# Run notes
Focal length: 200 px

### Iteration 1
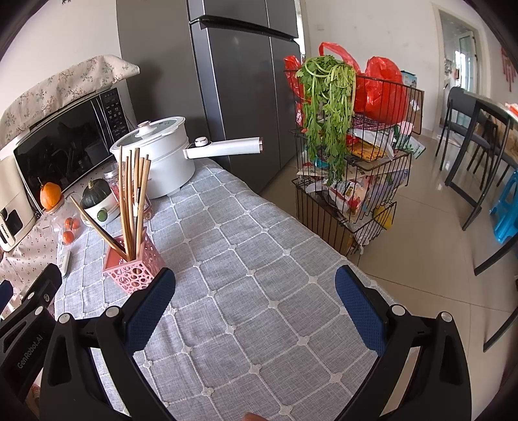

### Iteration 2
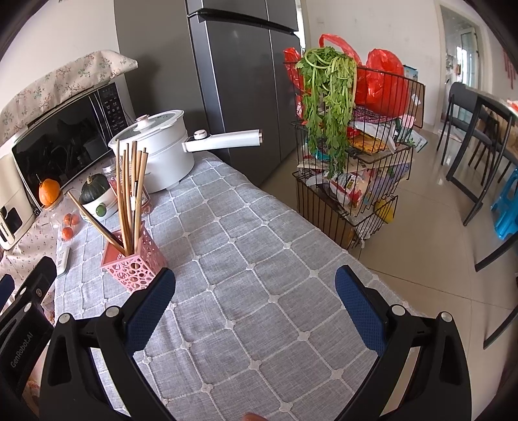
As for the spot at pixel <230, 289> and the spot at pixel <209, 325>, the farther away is the spot at pixel <230, 289>.
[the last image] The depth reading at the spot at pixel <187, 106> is 62.8 cm.
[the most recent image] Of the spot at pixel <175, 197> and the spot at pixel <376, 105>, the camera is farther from the spot at pixel <175, 197>.
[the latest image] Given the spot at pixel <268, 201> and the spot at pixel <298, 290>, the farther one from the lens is the spot at pixel <268, 201>.
